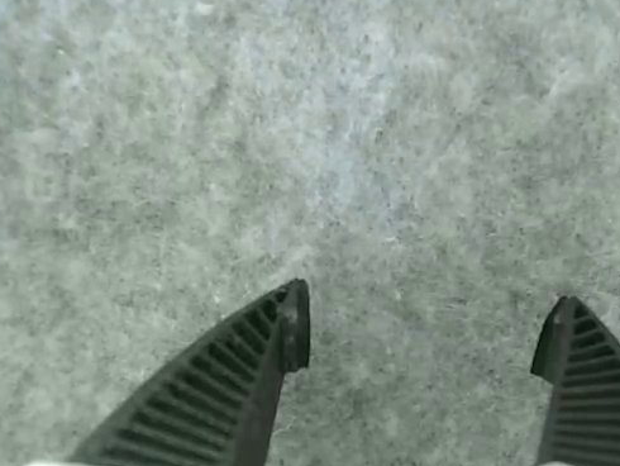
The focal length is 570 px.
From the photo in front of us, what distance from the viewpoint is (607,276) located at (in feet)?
0.474

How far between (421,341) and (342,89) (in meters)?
0.063

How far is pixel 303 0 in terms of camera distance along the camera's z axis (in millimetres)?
133

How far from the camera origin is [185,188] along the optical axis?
12.8 cm

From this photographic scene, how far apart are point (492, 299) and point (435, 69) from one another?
0.193ft

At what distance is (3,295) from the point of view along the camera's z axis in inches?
4.86

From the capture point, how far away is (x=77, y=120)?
0.125 meters

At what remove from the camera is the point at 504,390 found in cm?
13.9

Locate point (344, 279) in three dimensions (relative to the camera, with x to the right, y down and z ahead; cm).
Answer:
(0.8, 1.1, 13.3)

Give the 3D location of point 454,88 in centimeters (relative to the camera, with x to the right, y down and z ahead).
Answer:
(3.6, -3.6, 13.8)

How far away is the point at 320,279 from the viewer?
0.133 metres

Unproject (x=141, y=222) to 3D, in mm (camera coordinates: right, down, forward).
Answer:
(-36, -2, 127)

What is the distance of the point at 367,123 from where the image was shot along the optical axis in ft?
0.442

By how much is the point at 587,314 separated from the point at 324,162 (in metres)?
0.065

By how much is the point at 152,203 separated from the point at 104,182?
0.035 feet

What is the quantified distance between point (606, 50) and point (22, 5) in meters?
0.141

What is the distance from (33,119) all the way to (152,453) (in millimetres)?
78

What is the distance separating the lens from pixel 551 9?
0.142 m
